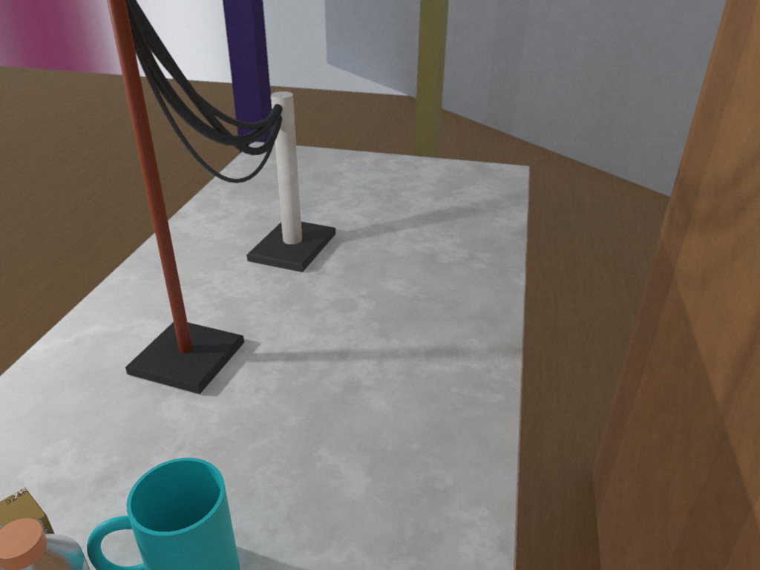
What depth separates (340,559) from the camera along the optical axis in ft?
1.792

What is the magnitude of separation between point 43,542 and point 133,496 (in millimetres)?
71

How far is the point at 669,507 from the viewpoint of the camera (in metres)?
1.044

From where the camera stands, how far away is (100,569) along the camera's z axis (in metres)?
0.489

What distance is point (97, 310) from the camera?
0.850m

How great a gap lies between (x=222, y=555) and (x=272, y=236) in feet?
1.917

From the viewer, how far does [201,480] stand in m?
0.515

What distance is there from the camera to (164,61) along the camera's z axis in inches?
24.38

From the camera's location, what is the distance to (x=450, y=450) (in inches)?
25.60

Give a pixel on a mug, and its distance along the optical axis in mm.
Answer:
(172, 509), 527 mm

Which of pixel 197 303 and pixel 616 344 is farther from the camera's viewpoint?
pixel 616 344

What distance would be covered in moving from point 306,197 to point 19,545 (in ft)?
2.688

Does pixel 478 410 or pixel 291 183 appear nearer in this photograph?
pixel 478 410

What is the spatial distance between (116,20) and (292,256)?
1.472 feet

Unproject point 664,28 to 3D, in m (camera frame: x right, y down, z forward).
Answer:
(1.321, -1.190, 2.938)

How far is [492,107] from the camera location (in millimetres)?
3969

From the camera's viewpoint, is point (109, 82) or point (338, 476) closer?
point (338, 476)

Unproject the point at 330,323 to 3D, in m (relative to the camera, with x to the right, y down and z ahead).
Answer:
(-0.065, 0.051, 0.831)
